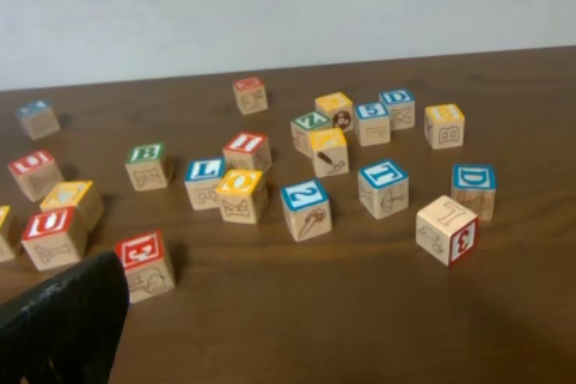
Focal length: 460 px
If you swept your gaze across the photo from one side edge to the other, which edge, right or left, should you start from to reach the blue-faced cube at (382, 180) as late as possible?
Left.

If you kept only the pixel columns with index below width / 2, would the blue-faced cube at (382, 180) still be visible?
No.

